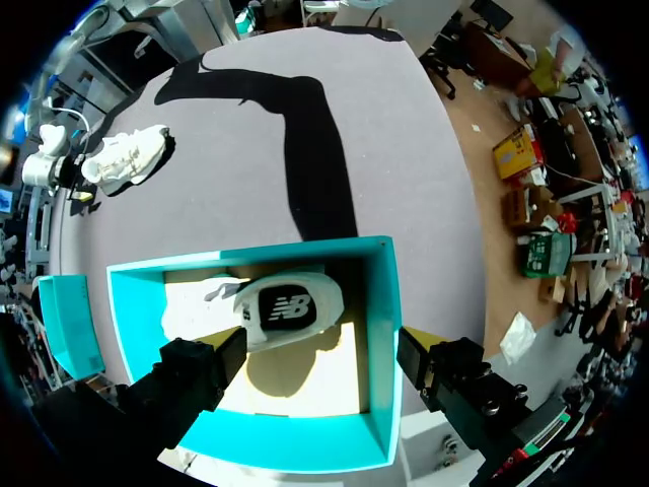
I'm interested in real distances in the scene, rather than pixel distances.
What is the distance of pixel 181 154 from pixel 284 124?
22.6cm

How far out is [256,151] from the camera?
0.337 meters

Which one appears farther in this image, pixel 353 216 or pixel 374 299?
pixel 353 216

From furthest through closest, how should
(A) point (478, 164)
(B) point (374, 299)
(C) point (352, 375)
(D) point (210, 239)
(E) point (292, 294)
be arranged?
(A) point (478, 164) → (D) point (210, 239) → (C) point (352, 375) → (E) point (292, 294) → (B) point (374, 299)

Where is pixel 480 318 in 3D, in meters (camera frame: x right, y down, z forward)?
(0.296, 0.131, 0.309)

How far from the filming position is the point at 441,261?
1.041 feet

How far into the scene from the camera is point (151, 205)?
337 millimetres

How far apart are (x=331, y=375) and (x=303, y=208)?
0.271m

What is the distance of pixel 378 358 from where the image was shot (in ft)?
0.776

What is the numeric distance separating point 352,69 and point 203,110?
13.45 inches

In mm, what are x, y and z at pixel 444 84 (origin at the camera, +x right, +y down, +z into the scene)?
(986, -1324, 1142)

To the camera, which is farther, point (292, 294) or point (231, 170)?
point (231, 170)

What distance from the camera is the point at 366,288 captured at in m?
0.296

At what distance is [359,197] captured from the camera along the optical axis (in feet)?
1.073

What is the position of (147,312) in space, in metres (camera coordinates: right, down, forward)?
(-0.293, 0.108, 0.258)

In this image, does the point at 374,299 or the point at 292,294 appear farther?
the point at 292,294

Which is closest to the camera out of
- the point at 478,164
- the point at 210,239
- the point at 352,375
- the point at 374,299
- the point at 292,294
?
the point at 374,299

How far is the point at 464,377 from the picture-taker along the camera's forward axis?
0.168 ft

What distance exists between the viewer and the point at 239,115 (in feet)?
1.129

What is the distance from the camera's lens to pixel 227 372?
0.245 feet

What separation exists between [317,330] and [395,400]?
4.50 inches

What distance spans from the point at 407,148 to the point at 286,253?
0.295m

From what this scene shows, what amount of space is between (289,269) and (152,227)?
308 mm
